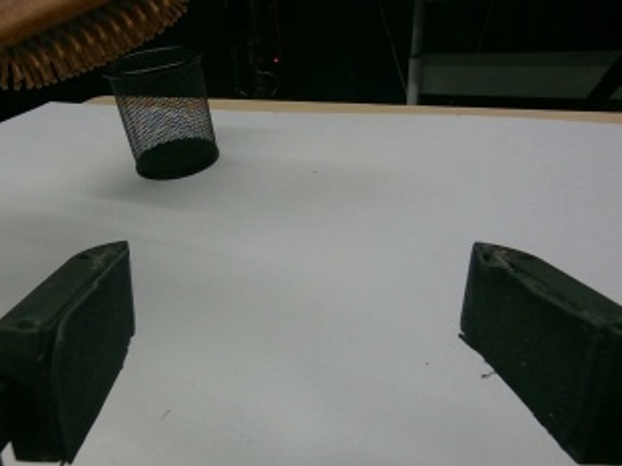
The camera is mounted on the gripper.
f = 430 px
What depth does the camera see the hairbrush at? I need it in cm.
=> 21.0
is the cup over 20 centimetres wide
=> no
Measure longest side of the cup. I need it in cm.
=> 12.5
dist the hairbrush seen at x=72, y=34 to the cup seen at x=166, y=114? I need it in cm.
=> 15.7
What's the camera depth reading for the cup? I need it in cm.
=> 36.7
